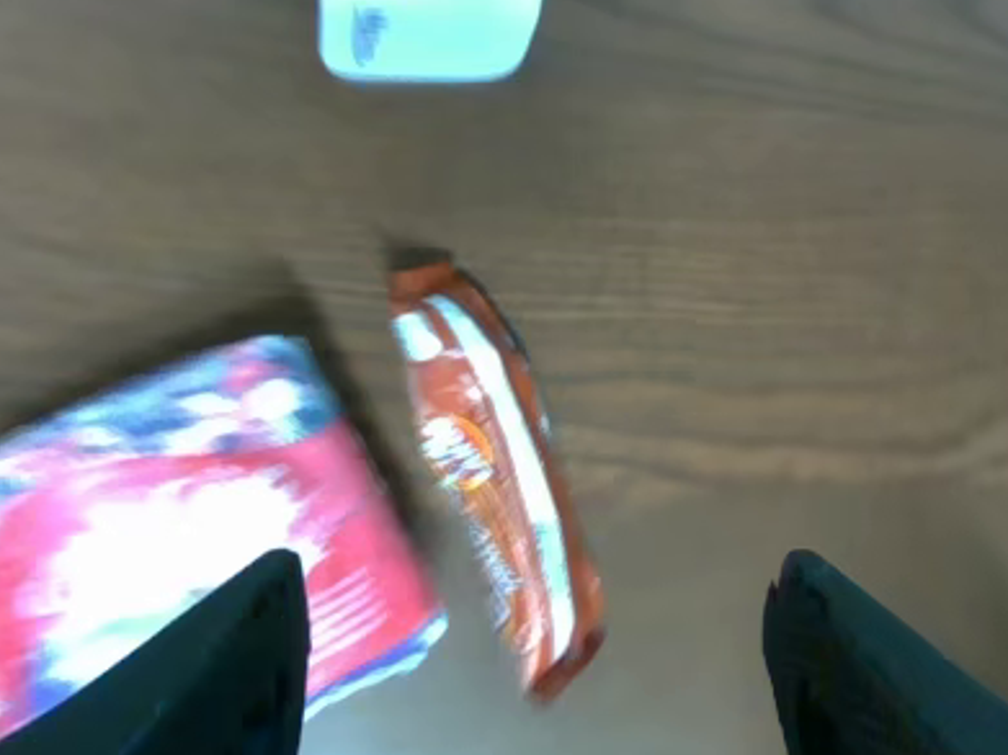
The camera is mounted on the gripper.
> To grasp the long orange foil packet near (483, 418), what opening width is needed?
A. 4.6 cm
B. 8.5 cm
A. 4.6 cm
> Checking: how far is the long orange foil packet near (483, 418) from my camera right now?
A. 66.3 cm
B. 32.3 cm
B. 32.3 cm
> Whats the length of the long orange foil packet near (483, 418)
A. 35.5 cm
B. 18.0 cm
B. 18.0 cm
